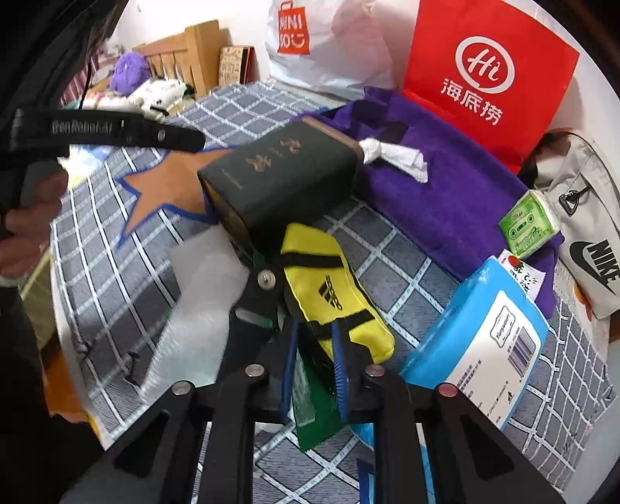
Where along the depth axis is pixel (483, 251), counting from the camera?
Somewhere near 8.2 in.

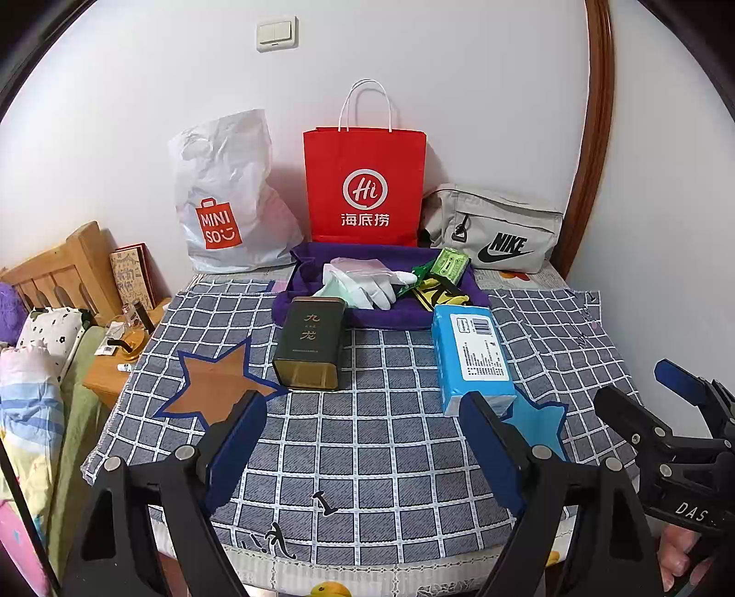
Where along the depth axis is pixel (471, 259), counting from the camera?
Somewhere near 21.3 in.

